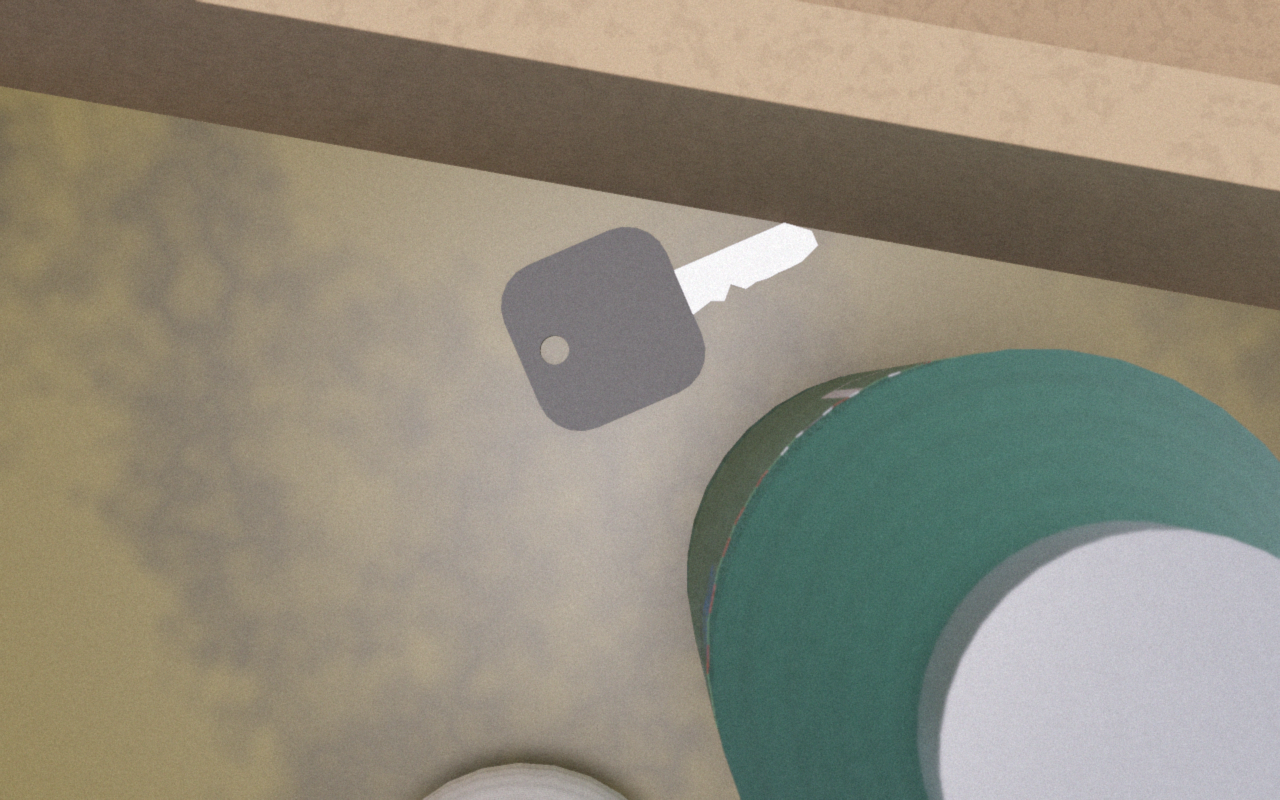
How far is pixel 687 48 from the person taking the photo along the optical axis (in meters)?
0.211

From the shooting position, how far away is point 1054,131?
0.211 m

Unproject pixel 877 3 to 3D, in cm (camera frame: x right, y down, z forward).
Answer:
(3.3, -5.4, 32.8)

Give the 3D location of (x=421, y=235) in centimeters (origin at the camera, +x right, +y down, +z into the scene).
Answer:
(-3.0, -2.3, 33.1)

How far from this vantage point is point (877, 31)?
211mm

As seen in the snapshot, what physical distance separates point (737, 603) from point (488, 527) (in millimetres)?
127

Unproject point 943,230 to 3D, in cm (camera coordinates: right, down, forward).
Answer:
(3.8, -2.1, 30.1)

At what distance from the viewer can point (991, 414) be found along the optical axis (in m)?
0.199

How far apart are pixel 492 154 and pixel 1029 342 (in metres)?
0.081

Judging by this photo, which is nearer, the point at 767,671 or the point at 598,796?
the point at 767,671

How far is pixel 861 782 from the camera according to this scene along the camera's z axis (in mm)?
188

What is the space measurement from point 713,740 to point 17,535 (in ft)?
0.330

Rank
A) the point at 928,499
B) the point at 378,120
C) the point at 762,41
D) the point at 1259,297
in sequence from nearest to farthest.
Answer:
the point at 928,499 → the point at 762,41 → the point at 378,120 → the point at 1259,297

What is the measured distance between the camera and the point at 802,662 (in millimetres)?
195

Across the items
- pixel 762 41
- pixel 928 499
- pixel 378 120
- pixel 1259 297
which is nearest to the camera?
pixel 928 499

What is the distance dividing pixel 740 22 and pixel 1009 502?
0.174 feet

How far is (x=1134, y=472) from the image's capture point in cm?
18.8

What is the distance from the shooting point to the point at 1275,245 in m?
0.254

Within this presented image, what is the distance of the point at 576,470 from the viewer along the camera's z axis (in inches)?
13.03

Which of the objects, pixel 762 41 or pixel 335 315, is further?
pixel 335 315

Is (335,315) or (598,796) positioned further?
(335,315)

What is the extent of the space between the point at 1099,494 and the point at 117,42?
12.4cm

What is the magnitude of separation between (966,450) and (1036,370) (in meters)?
0.015
